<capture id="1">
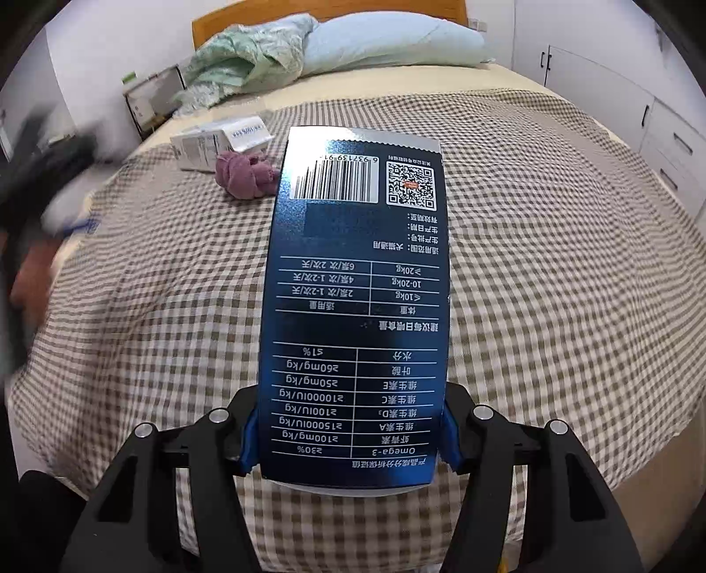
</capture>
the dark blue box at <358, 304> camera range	8.8 cm
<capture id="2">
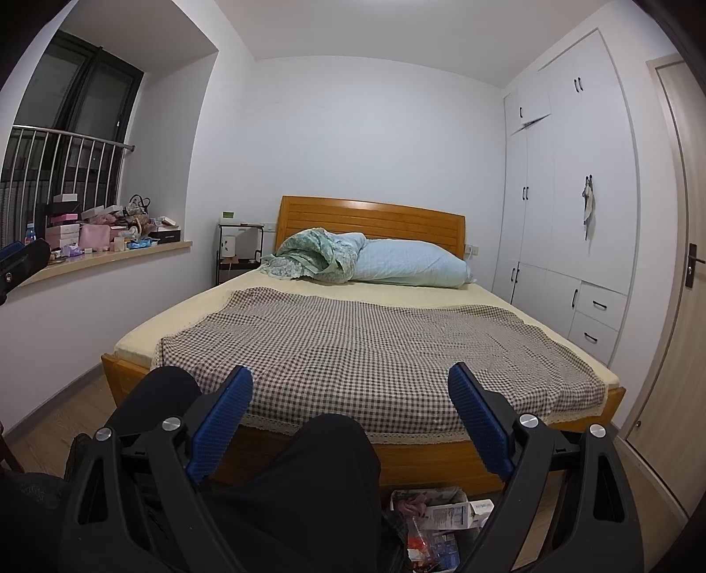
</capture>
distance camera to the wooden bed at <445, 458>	53.3 cm
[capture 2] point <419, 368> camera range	66.4 cm
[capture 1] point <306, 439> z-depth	8.2 cm
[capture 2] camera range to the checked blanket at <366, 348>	74.8 cm
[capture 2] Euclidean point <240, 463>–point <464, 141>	294.8 cm
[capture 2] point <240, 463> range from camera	53.4 cm
